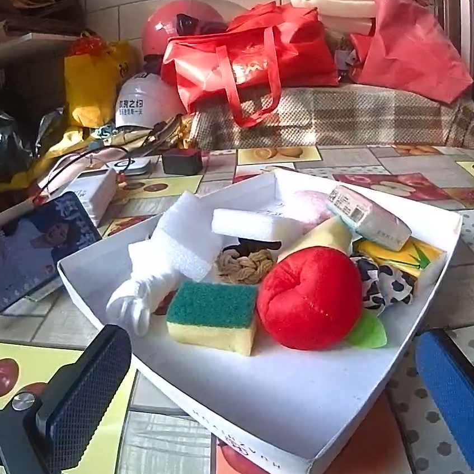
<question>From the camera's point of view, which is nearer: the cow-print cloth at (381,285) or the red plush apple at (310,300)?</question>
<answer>The red plush apple, by the look of it.</answer>
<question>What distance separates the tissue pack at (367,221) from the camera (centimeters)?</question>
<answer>That's 26.2 centimeters.</answer>
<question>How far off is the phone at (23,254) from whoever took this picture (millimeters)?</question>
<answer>Looks like 266 millimeters.</answer>
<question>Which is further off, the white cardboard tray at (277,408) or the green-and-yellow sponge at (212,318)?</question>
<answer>I'd go with the green-and-yellow sponge.</answer>
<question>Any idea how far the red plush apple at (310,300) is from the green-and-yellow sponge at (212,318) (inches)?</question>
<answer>Somewhere around 2.6 inches.</answer>
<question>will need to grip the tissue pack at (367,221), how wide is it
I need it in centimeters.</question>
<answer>roughly 2.9 centimeters</answer>
